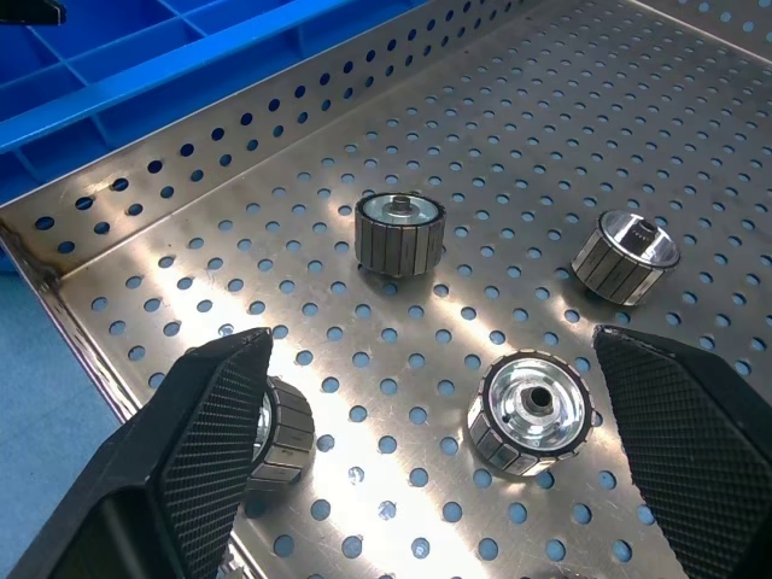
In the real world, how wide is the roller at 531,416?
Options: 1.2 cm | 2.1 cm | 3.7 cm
3.7 cm
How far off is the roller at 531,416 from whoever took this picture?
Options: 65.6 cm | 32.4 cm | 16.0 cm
16.0 cm
